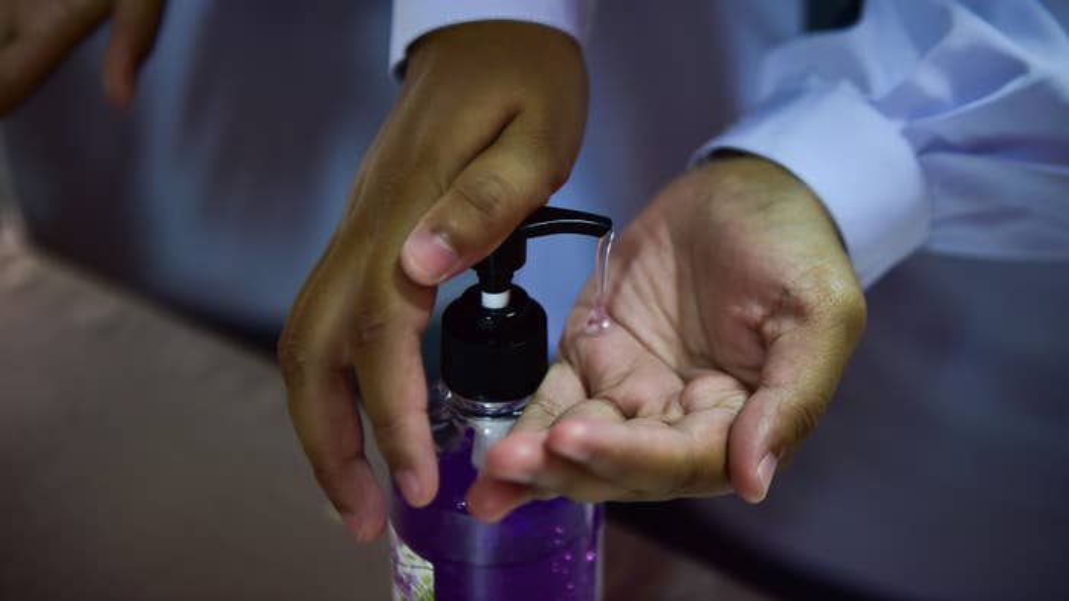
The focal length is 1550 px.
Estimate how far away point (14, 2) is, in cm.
54.8
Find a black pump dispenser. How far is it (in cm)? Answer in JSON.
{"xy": [504, 316], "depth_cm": 43.8}
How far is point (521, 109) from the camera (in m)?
0.471
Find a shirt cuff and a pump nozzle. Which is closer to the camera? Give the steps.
Shirt cuff: at (845, 168), depth ≈ 53.6 cm
Pump nozzle: at (533, 229), depth ≈ 42.9 cm
Comparison: 42.9 < 53.6
Closer to the camera: pump nozzle
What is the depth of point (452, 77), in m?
0.472
